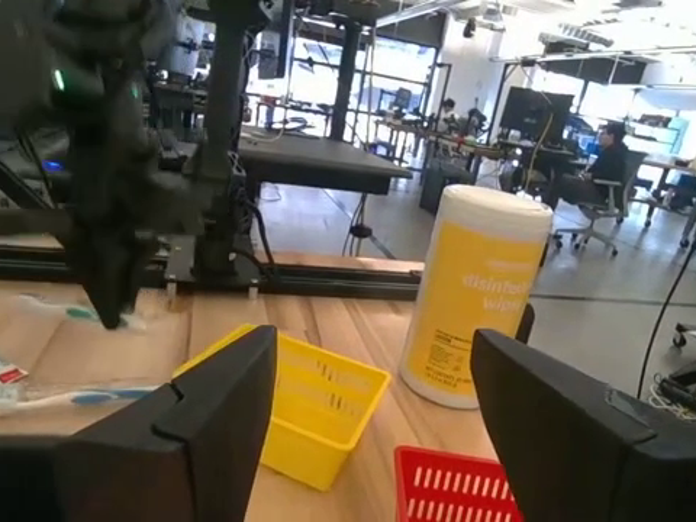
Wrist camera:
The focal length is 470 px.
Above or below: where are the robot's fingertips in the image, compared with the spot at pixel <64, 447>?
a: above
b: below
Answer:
a
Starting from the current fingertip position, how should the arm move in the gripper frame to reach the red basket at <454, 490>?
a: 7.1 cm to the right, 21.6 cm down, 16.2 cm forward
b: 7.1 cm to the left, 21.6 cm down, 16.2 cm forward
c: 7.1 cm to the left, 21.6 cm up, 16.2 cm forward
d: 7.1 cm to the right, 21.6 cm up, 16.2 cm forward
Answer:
a
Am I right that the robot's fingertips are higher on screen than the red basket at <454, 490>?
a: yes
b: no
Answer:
a
